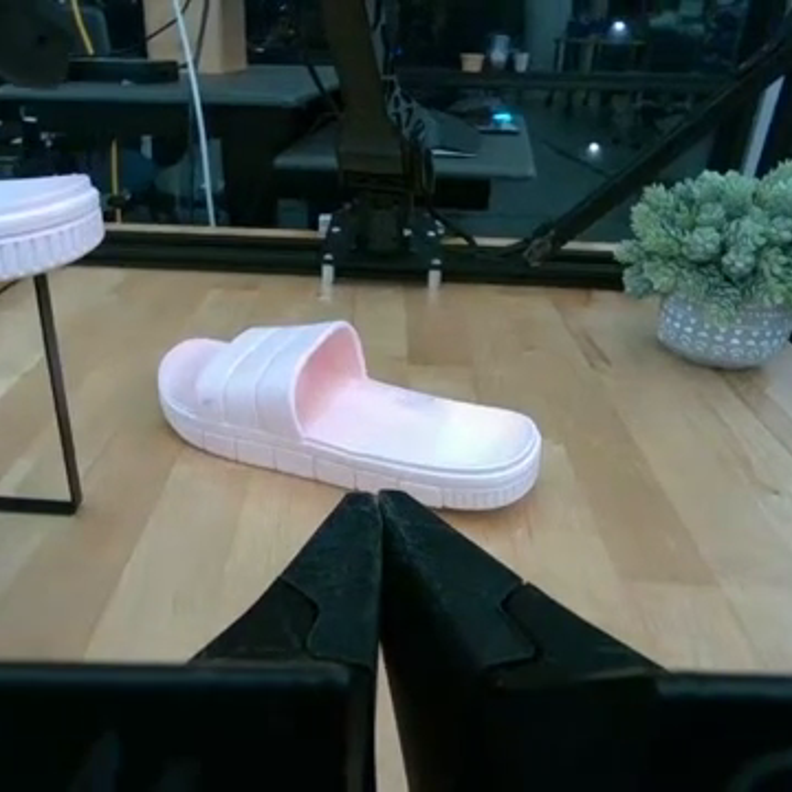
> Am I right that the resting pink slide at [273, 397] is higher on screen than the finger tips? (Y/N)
Y
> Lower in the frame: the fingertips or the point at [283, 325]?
the fingertips
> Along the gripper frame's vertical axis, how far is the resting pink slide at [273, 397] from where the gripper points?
down: 77 millimetres
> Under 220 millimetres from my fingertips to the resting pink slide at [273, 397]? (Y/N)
N
